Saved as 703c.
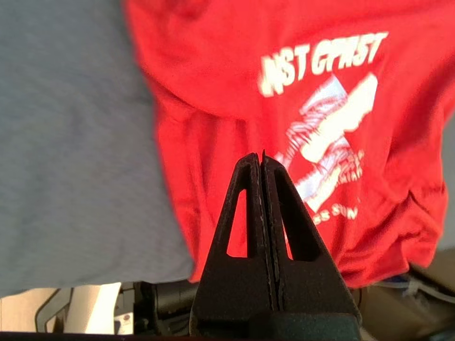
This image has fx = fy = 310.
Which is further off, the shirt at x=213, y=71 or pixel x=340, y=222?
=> pixel x=340, y=222
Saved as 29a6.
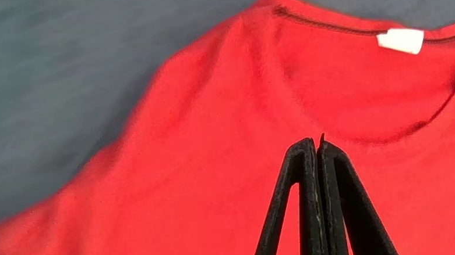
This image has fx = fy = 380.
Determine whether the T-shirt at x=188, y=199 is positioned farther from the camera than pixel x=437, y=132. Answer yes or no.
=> no
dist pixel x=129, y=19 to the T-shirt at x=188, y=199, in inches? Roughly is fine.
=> 4 in
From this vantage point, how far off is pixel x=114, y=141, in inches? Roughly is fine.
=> 8 in
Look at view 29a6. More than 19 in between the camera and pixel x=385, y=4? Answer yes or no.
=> no
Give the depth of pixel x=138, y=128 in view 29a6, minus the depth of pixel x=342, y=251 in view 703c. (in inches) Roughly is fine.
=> -5 in
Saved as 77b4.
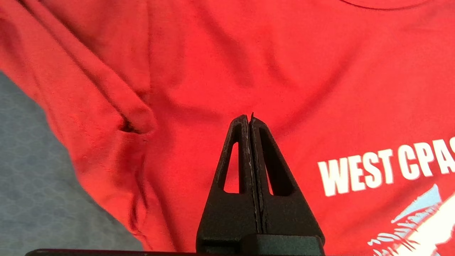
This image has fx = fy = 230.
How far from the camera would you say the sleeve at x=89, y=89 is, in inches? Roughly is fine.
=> 5 in
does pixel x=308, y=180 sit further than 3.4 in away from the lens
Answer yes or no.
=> yes
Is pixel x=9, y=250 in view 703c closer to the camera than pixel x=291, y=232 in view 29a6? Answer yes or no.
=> yes
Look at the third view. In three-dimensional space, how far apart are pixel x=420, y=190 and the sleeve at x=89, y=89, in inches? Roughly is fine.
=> 10 in
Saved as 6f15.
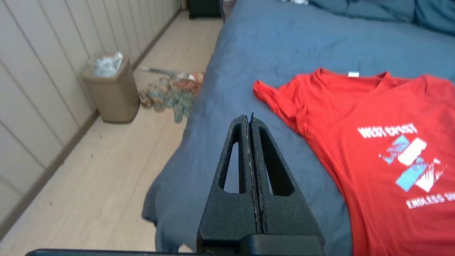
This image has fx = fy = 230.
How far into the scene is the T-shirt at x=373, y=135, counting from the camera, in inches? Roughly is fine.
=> 19 in
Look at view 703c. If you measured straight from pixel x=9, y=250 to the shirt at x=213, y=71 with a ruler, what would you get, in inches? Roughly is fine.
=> 7 in
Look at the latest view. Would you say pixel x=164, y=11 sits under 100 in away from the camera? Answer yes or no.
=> yes
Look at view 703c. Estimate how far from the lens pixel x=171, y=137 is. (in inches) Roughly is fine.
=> 8 in
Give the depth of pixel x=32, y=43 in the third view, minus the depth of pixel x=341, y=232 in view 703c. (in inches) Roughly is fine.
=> -7 in
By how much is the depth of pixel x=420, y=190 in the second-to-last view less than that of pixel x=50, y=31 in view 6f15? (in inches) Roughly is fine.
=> 27 in
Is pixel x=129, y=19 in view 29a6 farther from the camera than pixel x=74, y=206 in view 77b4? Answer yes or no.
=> yes
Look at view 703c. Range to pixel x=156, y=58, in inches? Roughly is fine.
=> 7 in
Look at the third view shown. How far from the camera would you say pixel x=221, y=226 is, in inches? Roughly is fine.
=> 3 in
